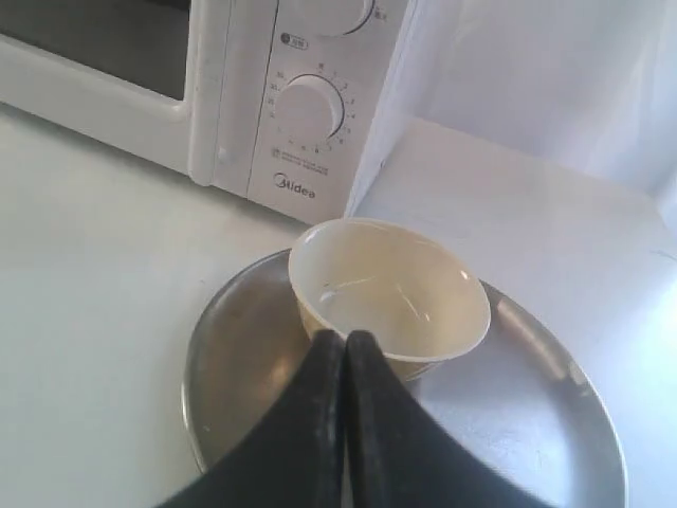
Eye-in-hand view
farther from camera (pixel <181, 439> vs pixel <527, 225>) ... Pixel <527, 225>
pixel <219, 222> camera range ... 0.425 m
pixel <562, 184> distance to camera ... 0.706 m
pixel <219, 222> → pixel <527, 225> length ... 0.337 m
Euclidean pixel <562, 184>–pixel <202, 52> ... 0.529 m
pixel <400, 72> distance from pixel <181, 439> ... 0.293 m
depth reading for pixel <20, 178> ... 0.409 m
